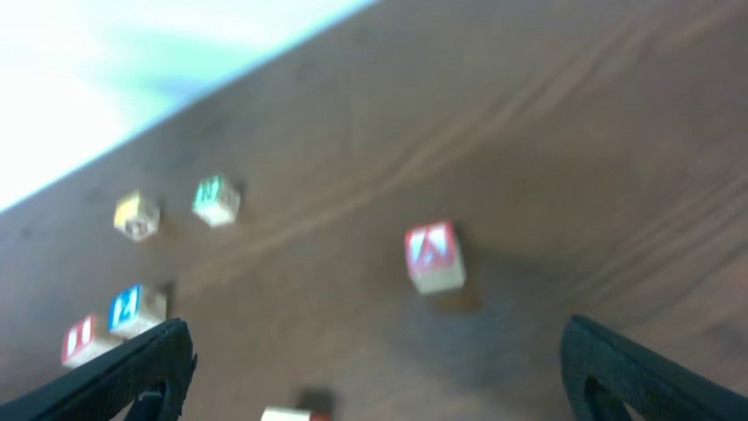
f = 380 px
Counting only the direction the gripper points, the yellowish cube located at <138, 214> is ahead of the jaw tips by twenty-eight centimetres.
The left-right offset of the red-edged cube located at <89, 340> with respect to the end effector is twenty-three centimetres left.
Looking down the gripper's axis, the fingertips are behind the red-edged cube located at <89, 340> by sixteen centimetres.
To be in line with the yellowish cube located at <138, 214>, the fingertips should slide twenty-four centimetres left.
